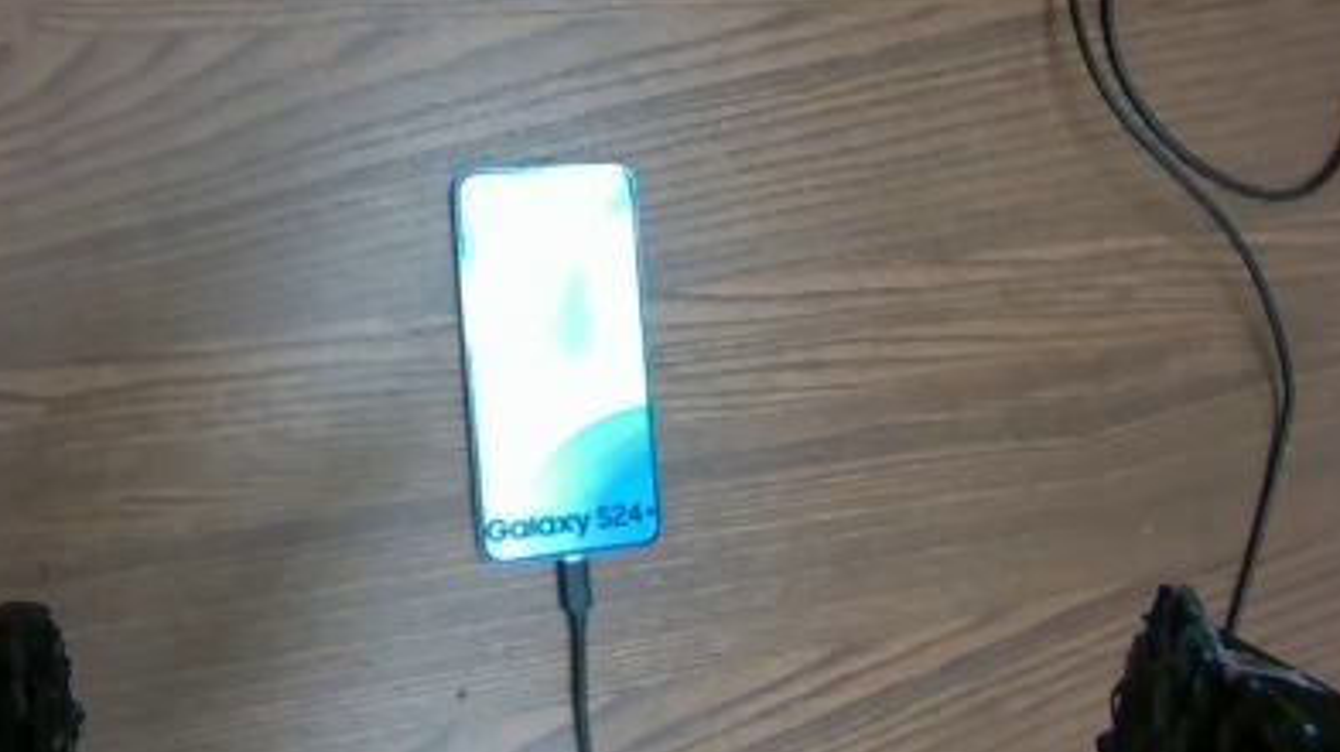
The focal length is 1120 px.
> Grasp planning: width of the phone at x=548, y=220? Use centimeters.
about 7.3 cm
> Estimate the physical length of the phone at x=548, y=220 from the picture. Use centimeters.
about 15.8 cm
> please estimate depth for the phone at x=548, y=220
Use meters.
about 0.456 m
